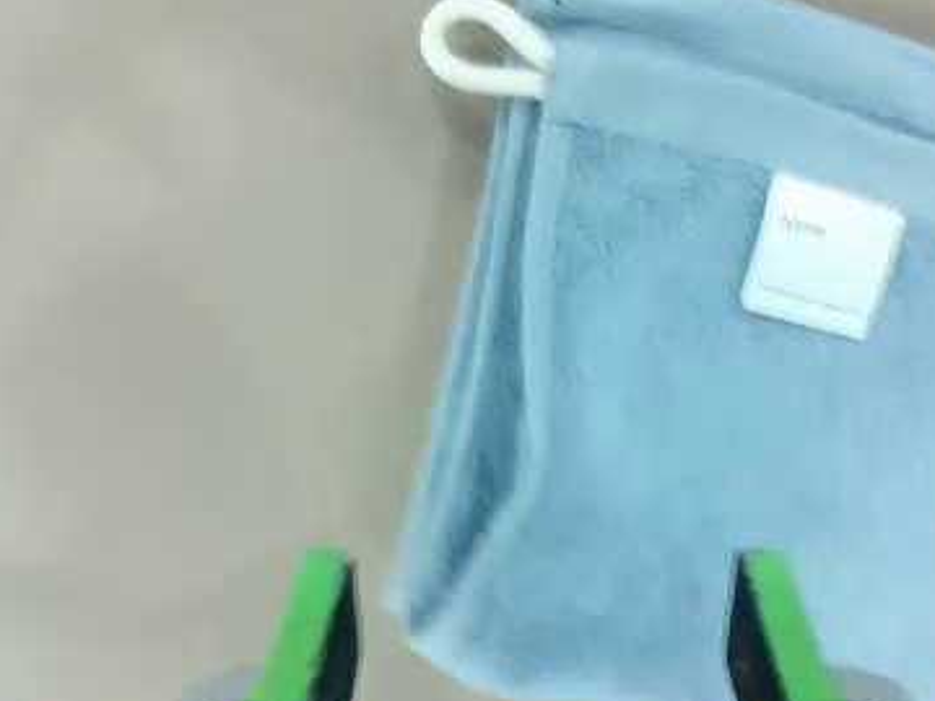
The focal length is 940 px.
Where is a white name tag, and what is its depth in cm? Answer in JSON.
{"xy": [822, 260], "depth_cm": 20.6}
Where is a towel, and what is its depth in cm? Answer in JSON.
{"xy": [637, 427], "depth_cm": 22.6}
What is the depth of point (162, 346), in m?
0.24
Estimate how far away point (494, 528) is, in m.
0.23
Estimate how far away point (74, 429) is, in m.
0.25
